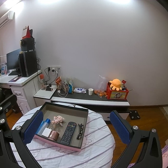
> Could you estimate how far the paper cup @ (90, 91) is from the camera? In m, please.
1.201 meters
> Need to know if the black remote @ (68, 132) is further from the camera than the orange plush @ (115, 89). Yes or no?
No
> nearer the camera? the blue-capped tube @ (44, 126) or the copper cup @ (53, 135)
The copper cup
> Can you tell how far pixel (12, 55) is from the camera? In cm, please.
96.6 centimeters
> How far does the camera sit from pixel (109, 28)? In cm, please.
93.7 centimeters
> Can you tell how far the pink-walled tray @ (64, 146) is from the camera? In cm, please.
25.3 centimeters
